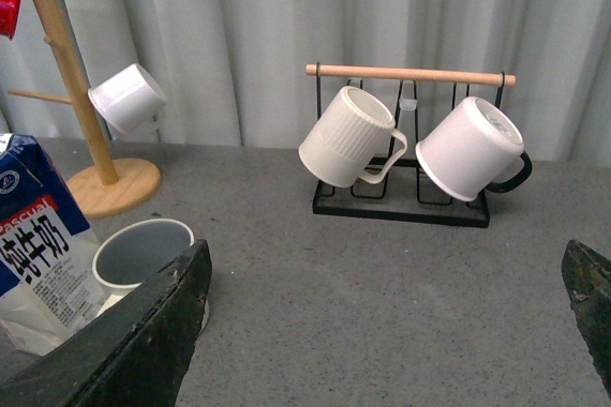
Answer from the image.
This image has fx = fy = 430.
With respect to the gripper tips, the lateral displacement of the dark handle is 18 centimetres right.
